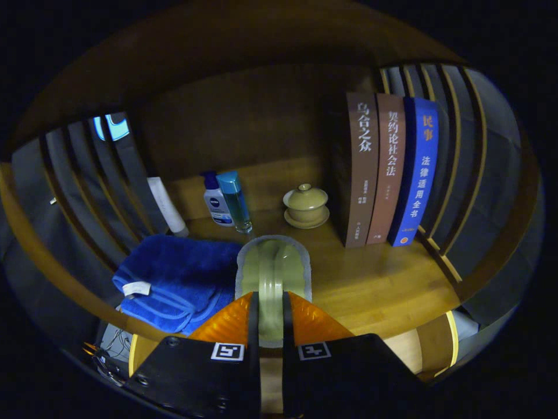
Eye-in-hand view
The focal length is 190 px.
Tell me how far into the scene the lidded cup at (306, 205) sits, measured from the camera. 32.1 cm.
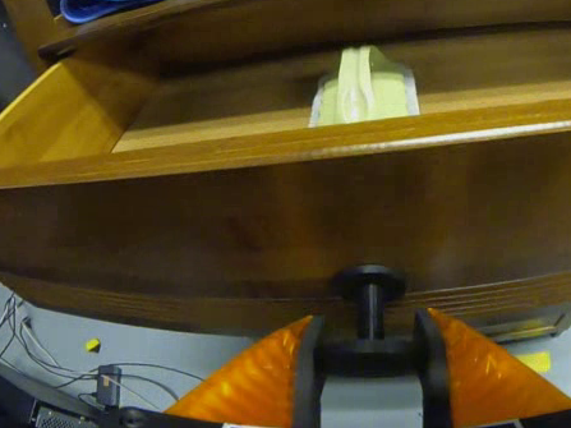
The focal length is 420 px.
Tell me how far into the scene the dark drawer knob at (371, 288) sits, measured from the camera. 14.1 cm.
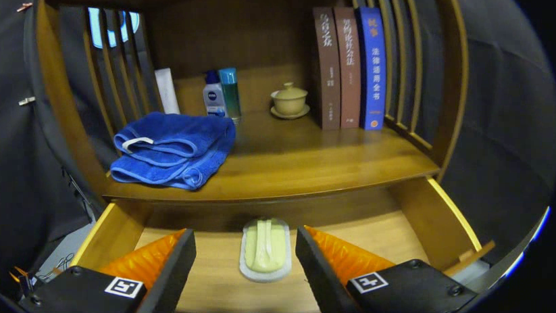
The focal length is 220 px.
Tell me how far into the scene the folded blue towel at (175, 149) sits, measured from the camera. 29.4 cm.
